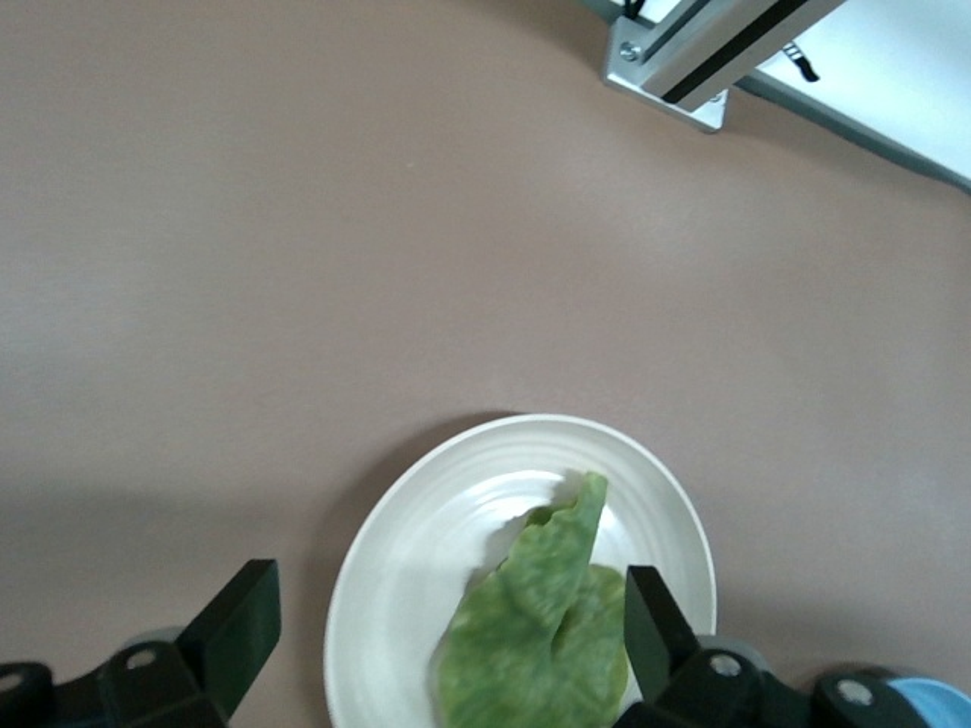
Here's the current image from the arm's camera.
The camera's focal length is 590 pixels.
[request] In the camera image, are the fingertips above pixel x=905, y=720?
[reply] Yes
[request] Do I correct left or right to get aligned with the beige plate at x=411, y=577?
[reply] Left
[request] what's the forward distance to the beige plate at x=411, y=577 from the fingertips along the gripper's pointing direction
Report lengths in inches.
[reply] Roughly 4.1 inches
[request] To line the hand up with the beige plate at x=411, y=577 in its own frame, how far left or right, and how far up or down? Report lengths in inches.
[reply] Left 1.0 inches; down 1.7 inches
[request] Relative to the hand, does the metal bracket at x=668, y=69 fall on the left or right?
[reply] Right
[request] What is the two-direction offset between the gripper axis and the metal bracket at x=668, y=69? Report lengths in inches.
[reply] Right 4.2 inches; up 8.3 inches
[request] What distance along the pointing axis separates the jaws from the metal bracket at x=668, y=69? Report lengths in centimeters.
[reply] Roughly 17.1 centimeters
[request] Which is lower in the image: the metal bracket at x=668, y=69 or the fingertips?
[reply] The fingertips
